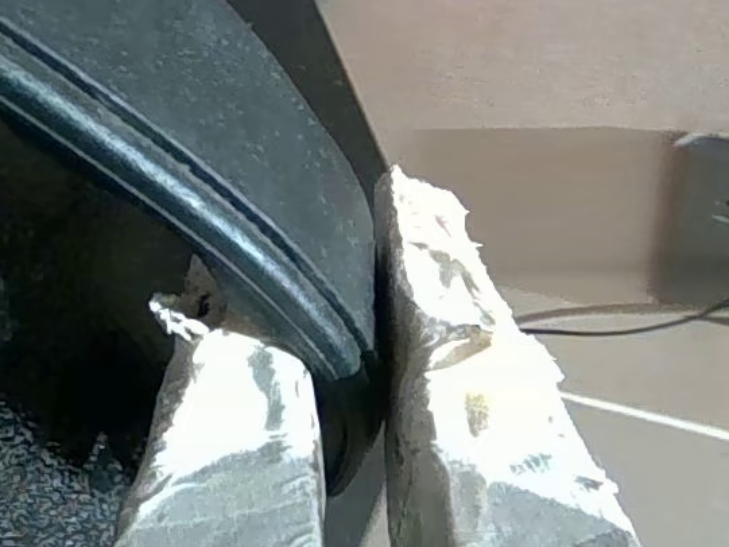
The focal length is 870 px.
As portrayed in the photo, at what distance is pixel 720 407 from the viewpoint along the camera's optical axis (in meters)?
0.639

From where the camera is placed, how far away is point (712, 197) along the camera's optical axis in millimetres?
415

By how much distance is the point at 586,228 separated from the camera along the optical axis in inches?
18.56

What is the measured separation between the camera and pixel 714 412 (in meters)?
0.653

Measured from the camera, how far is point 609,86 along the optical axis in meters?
0.369

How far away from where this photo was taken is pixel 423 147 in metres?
0.445

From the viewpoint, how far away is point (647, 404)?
2.188 ft

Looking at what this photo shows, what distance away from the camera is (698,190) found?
0.414 m

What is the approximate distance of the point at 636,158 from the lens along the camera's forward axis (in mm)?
406

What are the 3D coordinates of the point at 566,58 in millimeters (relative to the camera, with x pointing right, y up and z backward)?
(80, 88, -360)
